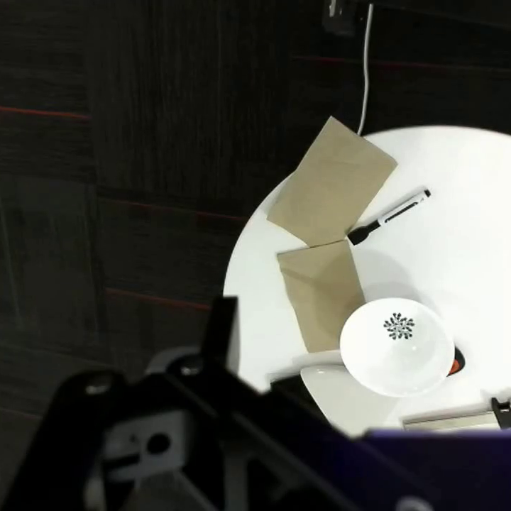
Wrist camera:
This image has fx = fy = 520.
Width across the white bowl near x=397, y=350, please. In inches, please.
5.7
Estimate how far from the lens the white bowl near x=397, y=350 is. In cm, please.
72.6
